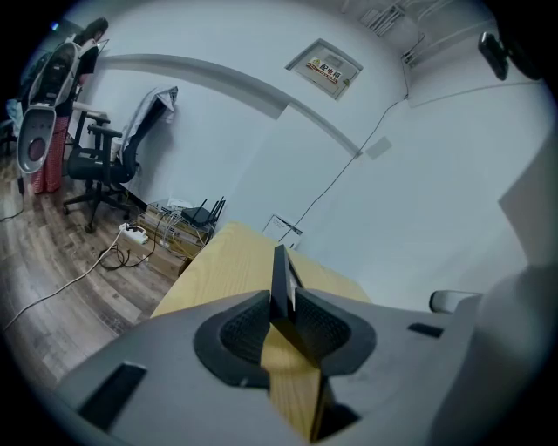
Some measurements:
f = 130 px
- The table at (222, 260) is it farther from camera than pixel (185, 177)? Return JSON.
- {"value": false}
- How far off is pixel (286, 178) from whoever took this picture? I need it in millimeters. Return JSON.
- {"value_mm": 906}
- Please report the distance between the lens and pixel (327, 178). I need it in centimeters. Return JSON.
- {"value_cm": 92.1}
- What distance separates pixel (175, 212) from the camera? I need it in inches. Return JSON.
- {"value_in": 30.0}
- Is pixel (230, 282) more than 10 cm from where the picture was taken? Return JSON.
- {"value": true}
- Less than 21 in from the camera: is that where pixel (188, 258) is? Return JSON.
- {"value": false}
